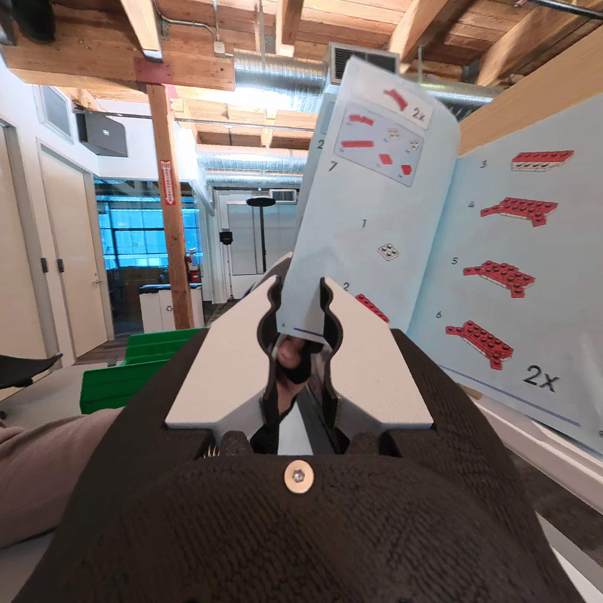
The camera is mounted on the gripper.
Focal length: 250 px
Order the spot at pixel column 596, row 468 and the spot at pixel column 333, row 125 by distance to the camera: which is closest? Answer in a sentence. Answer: I'd say the spot at pixel column 596, row 468.
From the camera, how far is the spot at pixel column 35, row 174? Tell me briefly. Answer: About 2598 mm from the camera.
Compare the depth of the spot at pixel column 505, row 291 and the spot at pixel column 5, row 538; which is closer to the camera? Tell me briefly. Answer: the spot at pixel column 505, row 291
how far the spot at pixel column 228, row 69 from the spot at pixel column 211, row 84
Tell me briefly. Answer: 234 mm
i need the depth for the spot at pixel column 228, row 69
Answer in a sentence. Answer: I'd estimate 2661 mm.
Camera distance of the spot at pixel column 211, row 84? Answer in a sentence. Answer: It's 2647 mm away.
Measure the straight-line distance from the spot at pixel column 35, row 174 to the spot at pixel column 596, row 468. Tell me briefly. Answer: 4028 mm or so.
